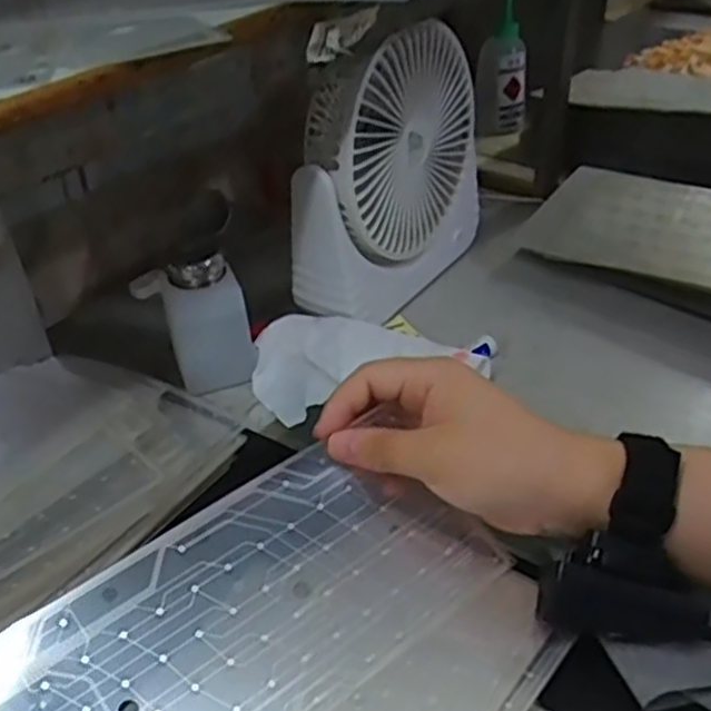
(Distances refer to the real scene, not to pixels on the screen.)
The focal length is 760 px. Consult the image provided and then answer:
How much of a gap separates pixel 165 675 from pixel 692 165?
707 mm

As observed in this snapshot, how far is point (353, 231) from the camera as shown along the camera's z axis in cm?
55.0

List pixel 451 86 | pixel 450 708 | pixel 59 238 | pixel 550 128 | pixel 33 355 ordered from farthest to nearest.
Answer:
pixel 550 128 > pixel 59 238 > pixel 451 86 > pixel 33 355 > pixel 450 708

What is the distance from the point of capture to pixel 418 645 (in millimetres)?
355

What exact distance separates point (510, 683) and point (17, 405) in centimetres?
33.9

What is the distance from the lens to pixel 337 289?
566 mm

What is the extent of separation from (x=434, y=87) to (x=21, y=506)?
403mm

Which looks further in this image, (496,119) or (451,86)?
(496,119)

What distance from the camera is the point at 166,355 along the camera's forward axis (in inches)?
22.13

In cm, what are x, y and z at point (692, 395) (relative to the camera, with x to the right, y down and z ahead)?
(23.5, 2.8, 54.1)

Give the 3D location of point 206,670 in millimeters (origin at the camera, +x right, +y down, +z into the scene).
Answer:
(-67, 142, 334)

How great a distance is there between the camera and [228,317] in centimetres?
52.7

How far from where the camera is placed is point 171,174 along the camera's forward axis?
27.64 inches

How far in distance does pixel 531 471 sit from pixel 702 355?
0.862 ft

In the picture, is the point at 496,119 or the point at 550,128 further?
the point at 496,119

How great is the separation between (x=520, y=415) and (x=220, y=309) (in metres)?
0.23

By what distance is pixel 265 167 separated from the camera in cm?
77.5

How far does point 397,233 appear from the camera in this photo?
1.928ft

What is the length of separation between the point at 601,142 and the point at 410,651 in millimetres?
632

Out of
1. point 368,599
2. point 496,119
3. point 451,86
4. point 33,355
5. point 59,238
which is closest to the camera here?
point 368,599

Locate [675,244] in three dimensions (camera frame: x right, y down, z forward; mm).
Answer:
(247, -85, 606)

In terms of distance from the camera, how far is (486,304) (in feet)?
2.03
